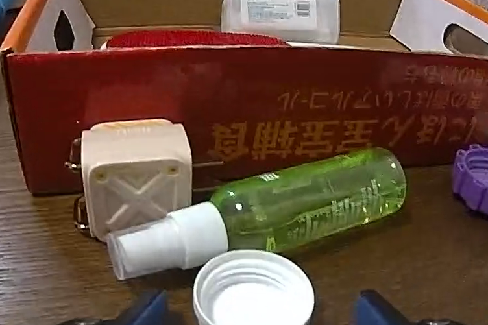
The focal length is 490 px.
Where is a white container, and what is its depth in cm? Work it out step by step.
Position in the image: (278, 13)
Edge pixels: (221, 11), (339, 18)
Apparent size = √((339 − 221)² + (18 − 11)²) = 118 px
Real size ≈ 8.7 cm
Depth = focal length × real size / apparent size = 490 × 8.7 / 118 = 36.1 cm
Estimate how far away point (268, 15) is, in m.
0.331
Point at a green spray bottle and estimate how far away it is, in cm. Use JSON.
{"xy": [305, 198], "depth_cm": 18.8}
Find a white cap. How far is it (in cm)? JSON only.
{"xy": [253, 305], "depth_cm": 15.8}
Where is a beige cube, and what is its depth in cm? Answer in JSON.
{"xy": [136, 177], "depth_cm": 17.7}
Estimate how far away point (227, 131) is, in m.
0.216
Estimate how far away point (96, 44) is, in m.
0.363
